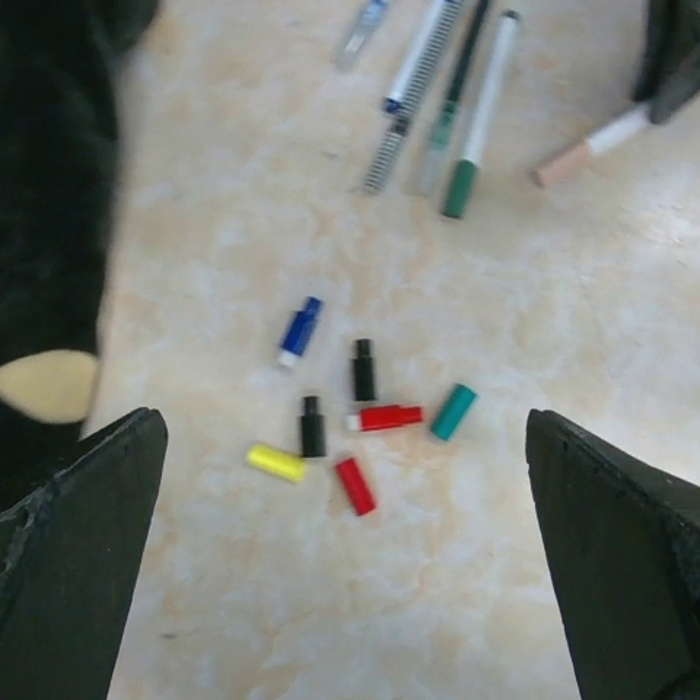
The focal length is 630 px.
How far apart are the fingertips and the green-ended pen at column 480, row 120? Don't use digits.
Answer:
Two hundred sixty millimetres
